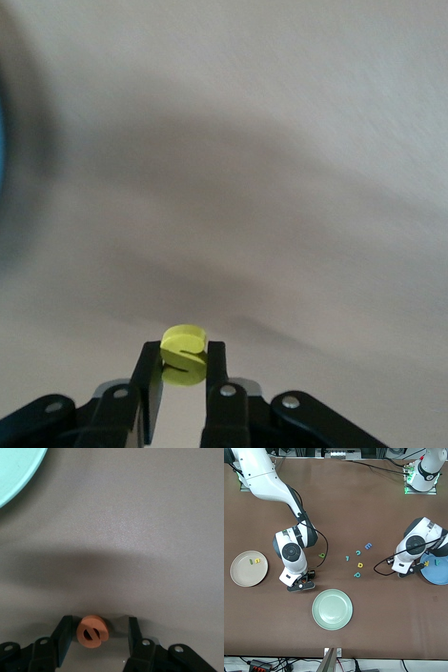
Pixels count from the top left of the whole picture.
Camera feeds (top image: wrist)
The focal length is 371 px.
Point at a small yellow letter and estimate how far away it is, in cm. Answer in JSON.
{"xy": [184, 350], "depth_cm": 14.6}
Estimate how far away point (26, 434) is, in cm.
9.7
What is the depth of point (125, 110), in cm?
17.6
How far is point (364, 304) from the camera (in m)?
0.182
